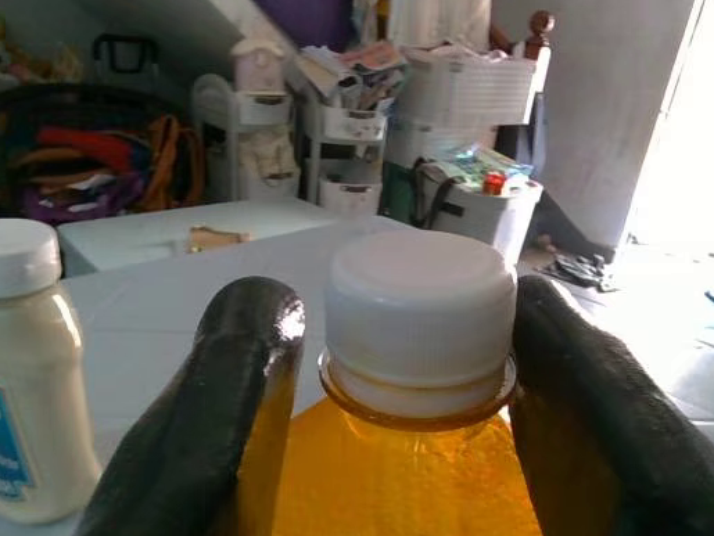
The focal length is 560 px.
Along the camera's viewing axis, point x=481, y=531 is 3.5 inches out.
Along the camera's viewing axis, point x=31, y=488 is 10.1 inches out.
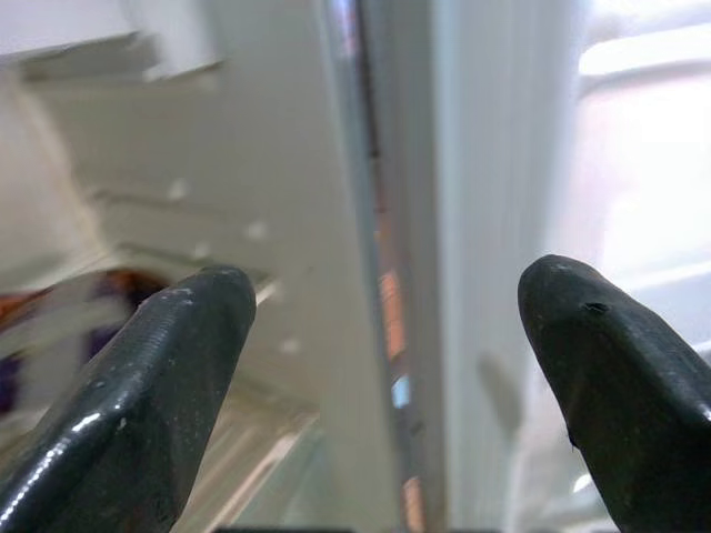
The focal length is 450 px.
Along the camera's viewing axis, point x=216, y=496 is 16.1 inches out.
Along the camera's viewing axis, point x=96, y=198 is 18.7 inches out.
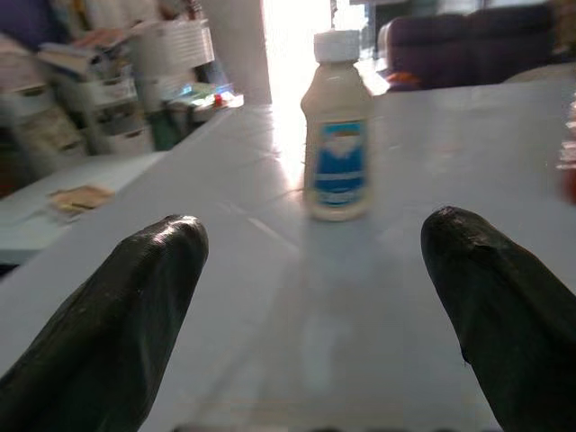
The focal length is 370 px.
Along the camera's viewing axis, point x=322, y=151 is 11.0 inches out.
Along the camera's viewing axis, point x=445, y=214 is 3.7 inches out.
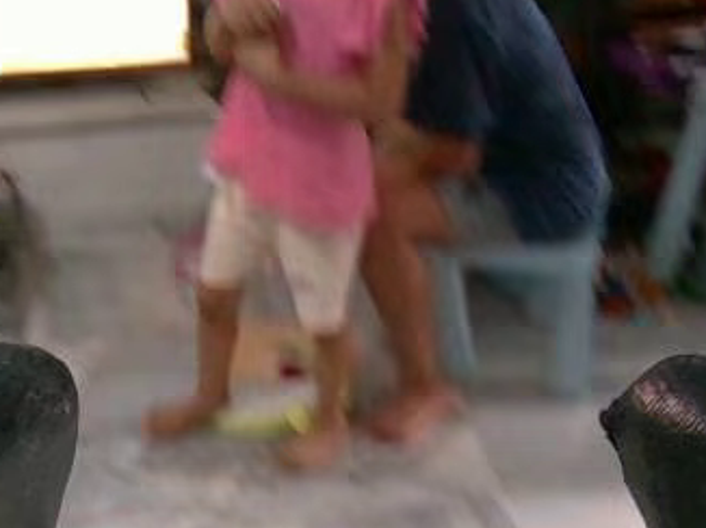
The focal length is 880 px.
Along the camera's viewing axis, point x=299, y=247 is 47.9 inches out.
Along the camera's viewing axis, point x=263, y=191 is 47.0 inches out.
